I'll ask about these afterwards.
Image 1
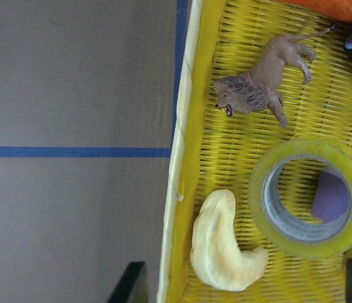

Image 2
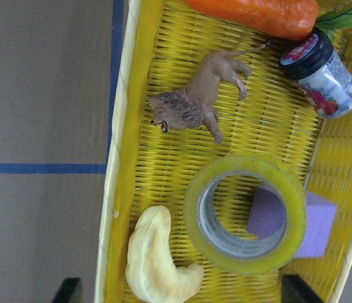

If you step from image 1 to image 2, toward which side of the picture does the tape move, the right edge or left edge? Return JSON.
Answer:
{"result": "left edge"}
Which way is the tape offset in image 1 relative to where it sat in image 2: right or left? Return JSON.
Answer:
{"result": "right"}
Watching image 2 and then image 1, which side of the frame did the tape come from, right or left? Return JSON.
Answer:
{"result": "left"}
